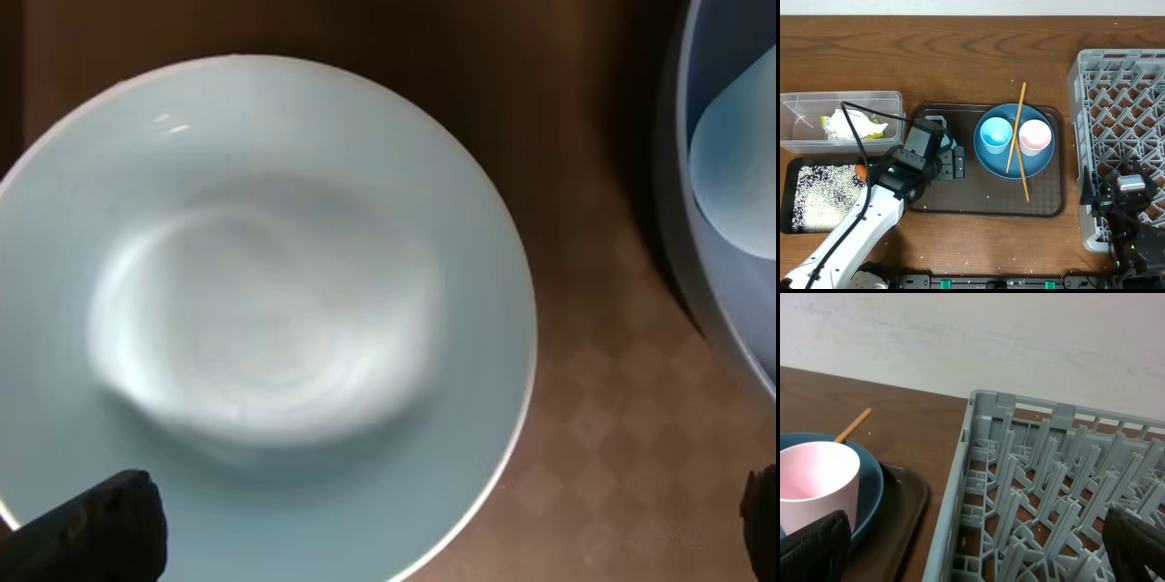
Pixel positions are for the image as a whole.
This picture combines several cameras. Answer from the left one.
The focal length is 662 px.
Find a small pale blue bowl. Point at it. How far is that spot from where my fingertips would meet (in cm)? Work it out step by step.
Where the fingertips would meet: at (443, 503), depth ~ 9.5 cm
Small pale blue bowl: at (244, 328), depth ~ 18.2 cm
Forward = object depth - fingertip depth = 18.2 - 9.5 = 8.7 cm
Right of the fingertips ~ -5.6 cm
Down from the fingertips ~ -1.8 cm
Distance = sqrt(forward**2 + right**2 + down**2) = sqrt(8.7**2 + (-5.6)**2 + (-1.8)**2) = 10.5 cm
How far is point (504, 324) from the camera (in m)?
0.158
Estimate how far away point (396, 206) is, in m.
0.181
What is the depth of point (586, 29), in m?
0.208
